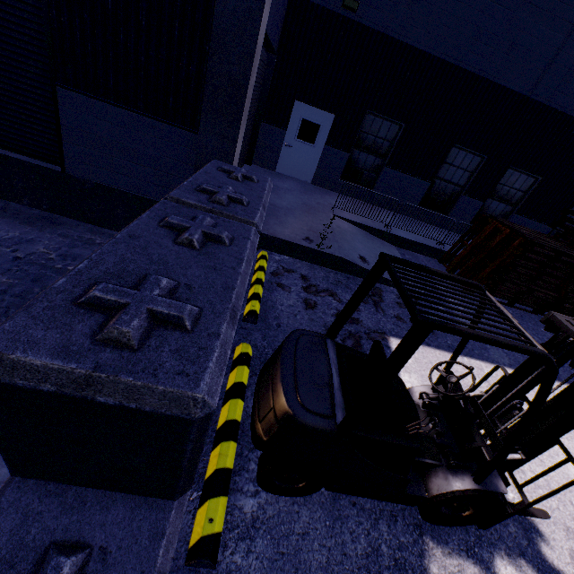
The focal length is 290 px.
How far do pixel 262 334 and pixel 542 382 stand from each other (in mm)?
3191

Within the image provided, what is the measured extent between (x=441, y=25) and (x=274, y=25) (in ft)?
18.1

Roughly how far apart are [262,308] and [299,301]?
81 cm

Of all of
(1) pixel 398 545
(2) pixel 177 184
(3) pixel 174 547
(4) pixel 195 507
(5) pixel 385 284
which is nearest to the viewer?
(3) pixel 174 547

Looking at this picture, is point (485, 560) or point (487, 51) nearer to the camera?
point (485, 560)

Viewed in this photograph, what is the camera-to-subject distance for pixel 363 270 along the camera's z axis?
268 inches

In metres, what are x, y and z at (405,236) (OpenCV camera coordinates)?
(4.01, -1.71, 9.70)

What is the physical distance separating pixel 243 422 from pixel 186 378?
2.18 m

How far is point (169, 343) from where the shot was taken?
4.50 feet

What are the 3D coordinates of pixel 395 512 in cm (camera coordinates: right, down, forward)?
(108, 226, 288)

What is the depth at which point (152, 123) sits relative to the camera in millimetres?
5227

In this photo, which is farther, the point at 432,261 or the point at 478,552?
the point at 432,261

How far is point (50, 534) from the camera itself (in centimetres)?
144

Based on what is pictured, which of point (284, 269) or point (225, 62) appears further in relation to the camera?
point (284, 269)

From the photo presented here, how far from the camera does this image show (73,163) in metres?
5.65

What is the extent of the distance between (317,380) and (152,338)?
4.77 ft

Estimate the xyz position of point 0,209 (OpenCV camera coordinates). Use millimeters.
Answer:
(-6303, -1706, 6312)

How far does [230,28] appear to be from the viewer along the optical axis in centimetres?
433

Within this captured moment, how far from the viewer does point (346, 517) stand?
8.88 feet

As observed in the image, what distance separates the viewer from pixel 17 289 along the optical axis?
4578 millimetres

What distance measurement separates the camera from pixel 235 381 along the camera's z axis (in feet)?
11.0

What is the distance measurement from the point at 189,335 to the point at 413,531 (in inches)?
120

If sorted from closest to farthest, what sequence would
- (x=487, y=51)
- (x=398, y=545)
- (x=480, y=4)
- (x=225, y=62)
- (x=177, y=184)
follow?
(x=398, y=545), (x=225, y=62), (x=177, y=184), (x=480, y=4), (x=487, y=51)
